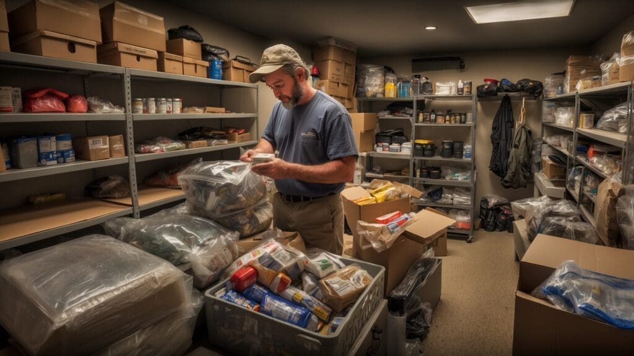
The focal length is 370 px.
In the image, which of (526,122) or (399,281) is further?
(526,122)

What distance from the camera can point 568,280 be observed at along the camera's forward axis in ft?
5.01

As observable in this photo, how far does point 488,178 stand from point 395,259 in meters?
3.70

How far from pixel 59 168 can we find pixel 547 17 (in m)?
3.86

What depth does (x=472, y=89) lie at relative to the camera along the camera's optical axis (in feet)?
16.6

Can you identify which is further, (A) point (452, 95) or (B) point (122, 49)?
(A) point (452, 95)

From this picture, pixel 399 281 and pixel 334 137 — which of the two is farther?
pixel 399 281

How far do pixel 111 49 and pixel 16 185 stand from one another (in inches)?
37.2

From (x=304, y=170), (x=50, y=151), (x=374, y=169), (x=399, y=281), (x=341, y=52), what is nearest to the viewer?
(x=304, y=170)

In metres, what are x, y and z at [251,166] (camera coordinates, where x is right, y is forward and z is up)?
(-0.30, 1.68, 0.05)

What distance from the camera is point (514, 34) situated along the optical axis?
12.9ft

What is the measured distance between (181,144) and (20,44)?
3.55ft

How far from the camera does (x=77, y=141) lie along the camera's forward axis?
2115 mm

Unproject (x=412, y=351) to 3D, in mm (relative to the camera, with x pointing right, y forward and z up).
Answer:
(536, 2086, -981)

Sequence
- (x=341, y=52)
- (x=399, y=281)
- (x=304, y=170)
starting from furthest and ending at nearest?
1. (x=341, y=52)
2. (x=399, y=281)
3. (x=304, y=170)

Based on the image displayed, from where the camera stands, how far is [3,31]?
1.62 m

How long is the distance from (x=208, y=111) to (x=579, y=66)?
3683 mm

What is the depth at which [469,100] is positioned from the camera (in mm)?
5117

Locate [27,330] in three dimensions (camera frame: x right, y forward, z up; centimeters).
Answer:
(-71, 90, -37)

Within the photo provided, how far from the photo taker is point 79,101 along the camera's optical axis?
2029 mm

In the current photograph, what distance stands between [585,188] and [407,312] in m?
1.93

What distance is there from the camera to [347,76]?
4707mm

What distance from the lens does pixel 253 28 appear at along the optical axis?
3.63m
